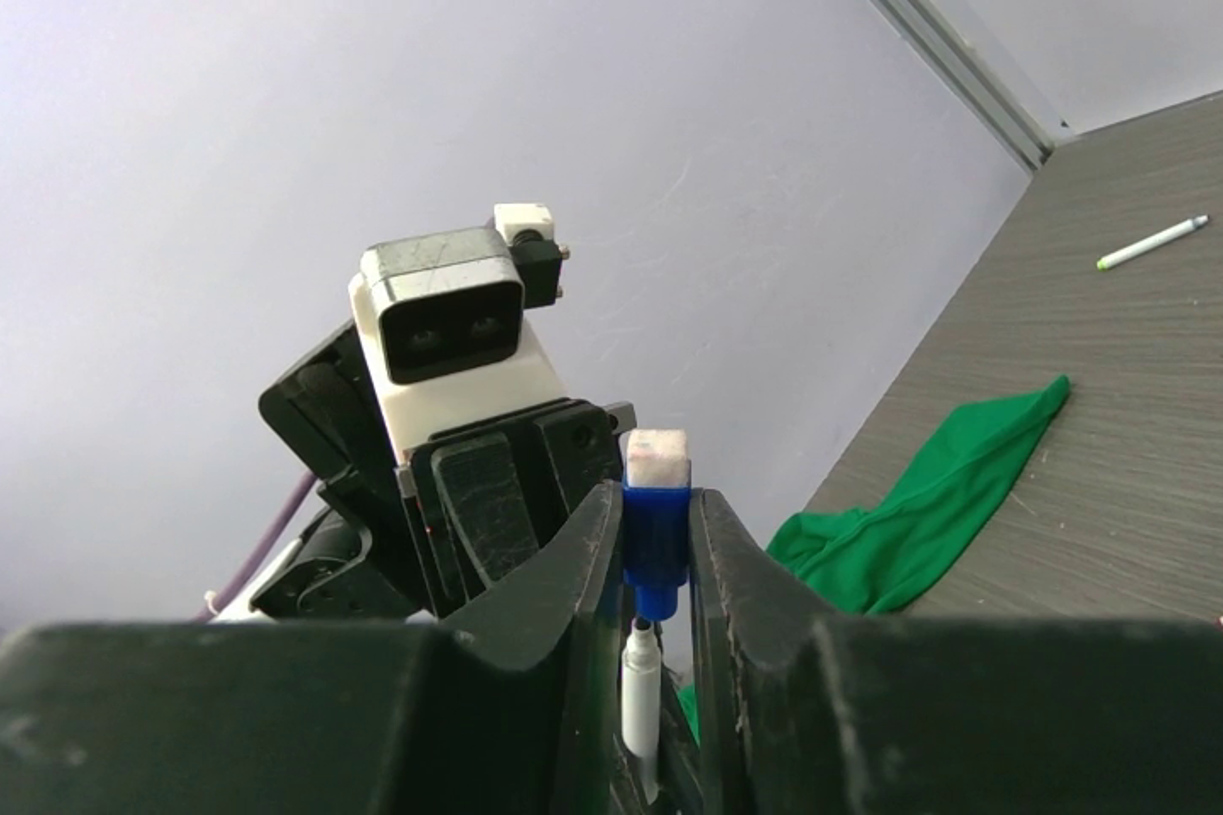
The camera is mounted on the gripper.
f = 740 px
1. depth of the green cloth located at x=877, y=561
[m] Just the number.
0.558
